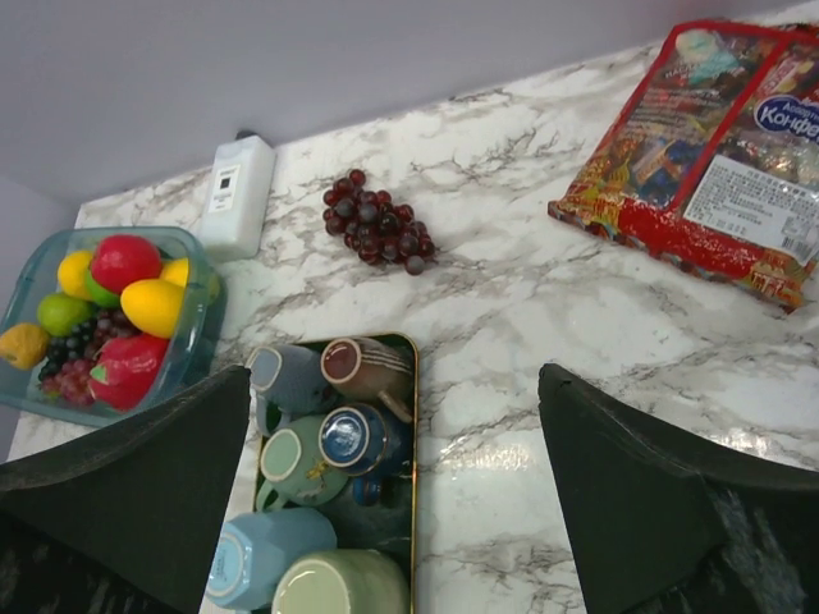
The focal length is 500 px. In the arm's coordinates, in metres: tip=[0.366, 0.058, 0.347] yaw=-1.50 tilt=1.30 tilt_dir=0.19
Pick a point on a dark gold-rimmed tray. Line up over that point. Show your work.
Dark gold-rimmed tray: at (381, 527)
Going straight down, the gripper lands at: (563, 471)
Gap right in the image ≈ -0.173 m
Gap up in the image ≈ -0.043 m
Image right, in the arm's axes = (cos(yaw), sin(yaw)) = (cos(-1.50), sin(-1.50)) = (0.071, -0.997)
Image up, in the arm's axes = (-sin(yaw), cos(yaw)) = (0.997, 0.071)
Move = gap right × image right + gap up × image up = -0.173 × (0.071, -0.997) + (-0.043) × (0.997, 0.071) = (-0.055, 0.169) m
New position = tip + move = (0.366, 0.058) + (-0.055, 0.169) = (0.311, 0.227) m
Distance to move = √((-0.055)² + 0.169²) = 0.178 m
Lined up before moving (within 0.02 m)? 0.178 ≥ 0.02, so no
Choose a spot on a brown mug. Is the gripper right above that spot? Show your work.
Brown mug: at (362, 367)
Going straight down, the gripper lands at: (563, 471)
Gap right in the image ≈ -0.147 m
Gap up in the image ≈ 0.087 m
Image right, in the arm's axes = (cos(yaw), sin(yaw)) = (cos(-1.50), sin(-1.50)) = (0.071, -0.997)
Image up, in the arm's axes = (-sin(yaw), cos(yaw)) = (0.997, 0.071)
Move = gap right × image right + gap up × image up = -0.147 × (0.071, -0.997) + 0.087 × (0.997, 0.071) = (0.076, 0.153) m
New position = tip + move = (0.366, 0.058) + (0.076, 0.153) = (0.442, 0.211) m
Distance to move = √(0.076² + 0.153²) = 0.171 m
Lined up (within 0.02 m)? 0.171 ≥ 0.02, so no
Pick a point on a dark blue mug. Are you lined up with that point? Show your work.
Dark blue mug: at (365, 441)
Going straight down, the gripper lands at: (563, 471)
Gap right in the image ≈ -0.146 m
Gap up in the image ≈ 0.024 m
Image right, in the arm's axes = (cos(yaw), sin(yaw)) = (cos(-1.50), sin(-1.50)) = (0.071, -0.997)
Image up, in the arm's axes = (-sin(yaw), cos(yaw)) = (0.997, 0.071)
Move = gap right × image right + gap up × image up = -0.146 × (0.071, -0.997) + 0.024 × (0.997, 0.071) = (0.014, 0.147) m
New position = tip + move = (0.366, 0.058) + (0.014, 0.147) = (0.380, 0.205) m
Distance to move = √(0.014² + 0.147²) = 0.148 m
Lined up (within 0.02 m)? 0.148 ≥ 0.02, so no
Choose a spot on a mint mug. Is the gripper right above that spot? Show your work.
Mint mug: at (297, 472)
Going straight down, the gripper lands at: (563, 471)
Gap right in the image ≈ -0.230 m
Gap up in the image ≈ 0.005 m
Image right, in the arm's axes = (cos(yaw), sin(yaw)) = (cos(-1.50), sin(-1.50)) = (0.071, -0.997)
Image up, in the arm's axes = (-sin(yaw), cos(yaw)) = (0.997, 0.071)
Move = gap right × image right + gap up × image up = -0.230 × (0.071, -0.997) + 0.005 × (0.997, 0.071) = (-0.011, 0.230) m
New position = tip + move = (0.366, 0.058) + (-0.011, 0.230) = (0.355, 0.288) m
Distance to move = √((-0.011)² + 0.230²) = 0.230 m
Lined up (within 0.02 m)? 0.230 ≥ 0.02, so no
